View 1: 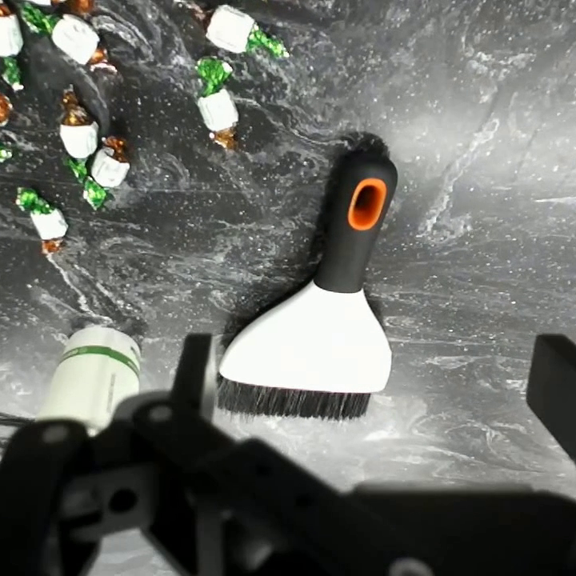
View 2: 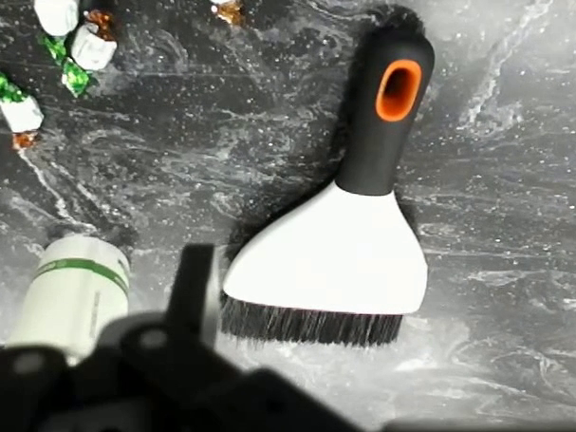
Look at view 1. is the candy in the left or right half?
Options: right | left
left
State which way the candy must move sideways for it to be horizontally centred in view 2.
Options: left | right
right
